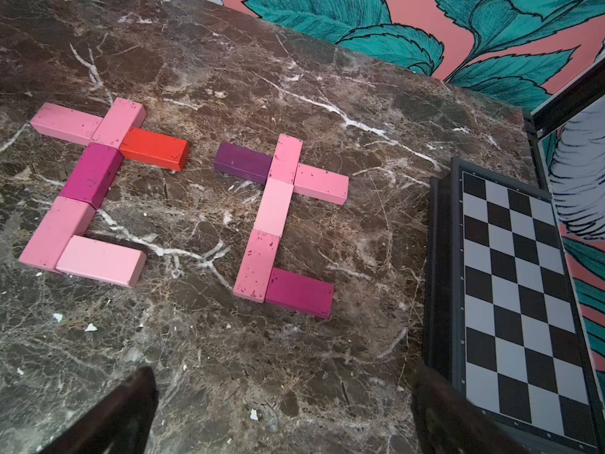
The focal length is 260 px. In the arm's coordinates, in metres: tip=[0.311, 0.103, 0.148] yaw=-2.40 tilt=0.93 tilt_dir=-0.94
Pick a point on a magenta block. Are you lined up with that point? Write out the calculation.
Magenta block: pixel (97, 166)
Spot straight below the gripper: (260, 373)
Error right in the image ≈ -0.167 m
Error up in the image ≈ 0.166 m
Image right, in the arm's axes = (cos(yaw), sin(yaw)) = (cos(-2.40), sin(-2.40)) = (-0.737, -0.675)
Image up, in the arm's axes = (-sin(yaw), cos(yaw)) = (0.675, -0.737)
Move = error right · image right + error up · image up = -0.167 · (-0.737, -0.675) + 0.166 · (0.675, -0.737) = (0.235, -0.010) m
Goal = tip + move = (0.311, 0.103) + (0.235, -0.010) = (0.546, 0.093) m
Length of the move = √(0.235² + (-0.010)²) = 0.235 m
Lined up (within 0.02 m)? 0.235 ≥ 0.02, so no
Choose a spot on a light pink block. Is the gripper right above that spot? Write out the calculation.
Light pink block: pixel (253, 275)
Spot straight below the gripper: (260, 373)
Error right in the image ≈ -0.010 m
Error up in the image ≈ 0.075 m
Image right, in the arm's axes = (cos(yaw), sin(yaw)) = (cos(-2.40), sin(-2.40)) = (-0.737, -0.675)
Image up, in the arm's axes = (-sin(yaw), cos(yaw)) = (0.675, -0.737)
Move = error right · image right + error up · image up = -0.010 · (-0.737, -0.675) + 0.075 · (0.675, -0.737) = (0.058, -0.049) m
Goal = tip + move = (0.311, 0.103) + (0.058, -0.049) = (0.369, 0.054) m
Length of the move = √(0.058² + (-0.049)²) = 0.076 m
Lined up (within 0.02 m)? 0.076 ≥ 0.02, so no
